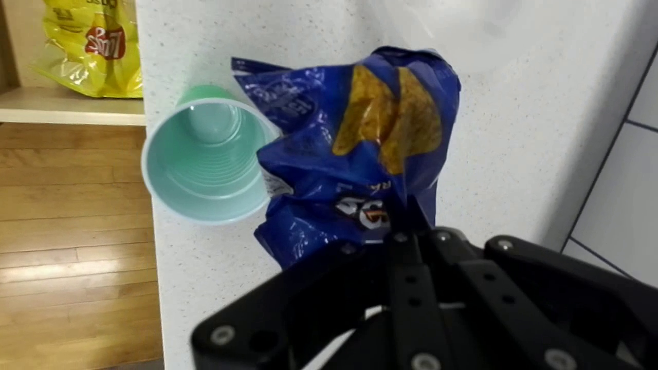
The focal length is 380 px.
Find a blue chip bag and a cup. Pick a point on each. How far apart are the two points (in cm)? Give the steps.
Blue chip bag: pixel (364, 113), depth: about 13.0 cm
Cup: pixel (202, 173), depth: about 30.3 cm
Difference across the image: about 11.6 cm
Depth difference = 30.3 - 13.0 = 17.3 cm
Distance = sqrt(difference across the image^2 + depth difference^2) = sqrt(11.6^2 + 17.3^2) = 20.8 cm
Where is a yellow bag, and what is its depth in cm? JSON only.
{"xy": [88, 59], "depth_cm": 41.0}
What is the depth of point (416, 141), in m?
0.143
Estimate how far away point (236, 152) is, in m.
0.334
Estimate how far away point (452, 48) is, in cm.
39.0
